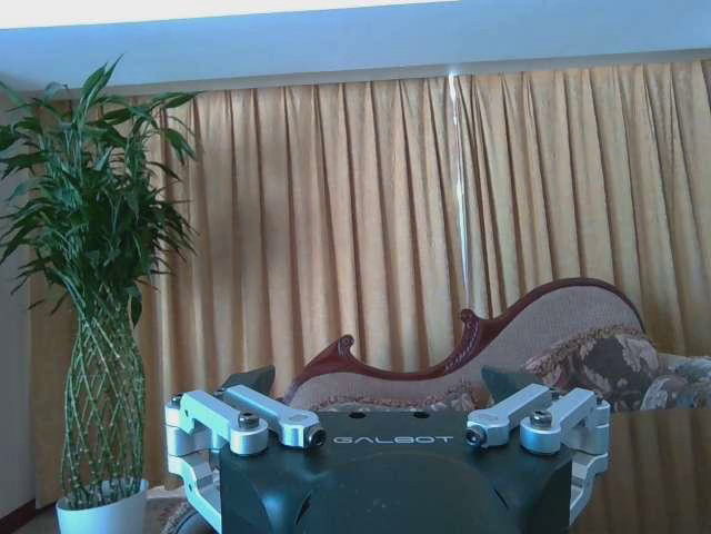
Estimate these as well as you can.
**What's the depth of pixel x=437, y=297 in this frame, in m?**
Roughly 2.491 m.

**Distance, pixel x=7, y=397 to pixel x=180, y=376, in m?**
Roughly 0.859 m.

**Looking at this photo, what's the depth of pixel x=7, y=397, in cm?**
Roughly 227.1 cm.

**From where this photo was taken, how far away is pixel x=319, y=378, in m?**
Roughly 1.917 m.

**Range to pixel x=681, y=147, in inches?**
Roughly 103.2 in.

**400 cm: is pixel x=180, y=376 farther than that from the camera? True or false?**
False.

